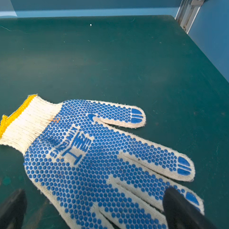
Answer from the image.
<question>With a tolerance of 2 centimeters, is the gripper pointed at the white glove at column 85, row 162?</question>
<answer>no</answer>
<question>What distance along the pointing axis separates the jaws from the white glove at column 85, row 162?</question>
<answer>61 millimeters</answer>
